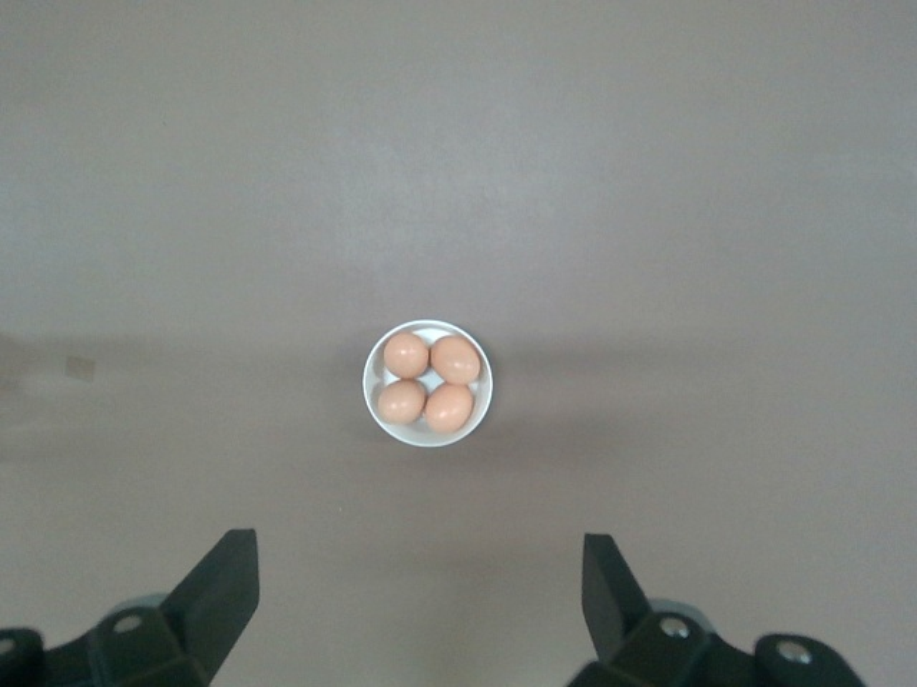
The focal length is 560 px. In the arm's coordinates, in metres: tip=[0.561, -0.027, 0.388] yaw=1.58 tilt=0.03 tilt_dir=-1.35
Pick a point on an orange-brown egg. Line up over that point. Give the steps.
Orange-brown egg: pixel (403, 400)
Where the gripper would land: (458, 365)
Error right in the picture: about -0.051 m
Error up in the picture: about -0.033 m
Picture right, in the arm's axes = (cos(yaw), sin(yaw)) = (cos(1.58), sin(1.58)) = (-0.009, 1.000)
Picture up, in the arm's axes = (-sin(yaw), cos(yaw)) = (-1.000, -0.009)
Move = error right * picture right + error up * picture up = -0.051 * (-0.009, 1.000) + (-0.033) * (-1.000, -0.009) = (0.033, -0.051) m
New position = tip + move = (0.561, -0.027) + (0.033, -0.051) = (0.594, -0.078) m
Length of the move = sqrt(0.033^2 + (-0.051)^2) = 0.061 m
Lined up before the move (within 0.02 m)? 0.061 >= 0.02, so no
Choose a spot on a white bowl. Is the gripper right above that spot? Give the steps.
White bowl: pixel (377, 378)
Where the gripper would land: (458, 365)
Error right in the picture: about -0.078 m
Error up in the picture: about -0.016 m
Picture right, in the arm's axes = (cos(yaw), sin(yaw)) = (cos(1.58), sin(1.58)) = (-0.009, 1.000)
Picture up, in the arm's axes = (-sin(yaw), cos(yaw)) = (-1.000, -0.009)
Move = error right * picture right + error up * picture up = -0.078 * (-0.009, 1.000) + (-0.016) * (-1.000, -0.009) = (0.017, -0.078) m
New position = tip + move = (0.561, -0.027) + (0.017, -0.078) = (0.578, -0.105) m
Length of the move = sqrt(0.017^2 + (-0.078)^2) = 0.080 m
Lined up (within 0.02 m)? 0.080 >= 0.02, so no
